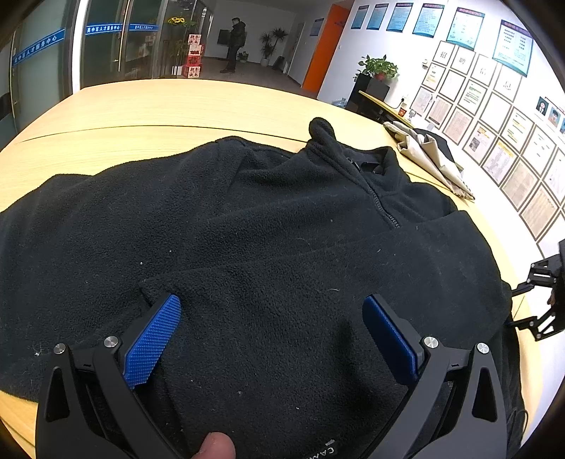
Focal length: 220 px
Where in the image do you see a light wood table, and how far from the camera (in inches)? [148, 106], 12 inches
Please identify which of the surface at [124, 340] and the surface at [309, 188] is nearest the camera. The surface at [124, 340].
Work out how far the black fleece pullover located at [268, 226] is from the camera's viewpoint. (Unit: inches) No need to be exact. 7 inches.
For my depth test, please say which of the surface at [383, 335] and the surface at [202, 337] is the farther object. The surface at [202, 337].
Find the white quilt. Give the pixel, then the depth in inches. I don't see any white quilt in this image.
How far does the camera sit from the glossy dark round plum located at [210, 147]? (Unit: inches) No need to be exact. This image doesn't seem to have a glossy dark round plum in it.
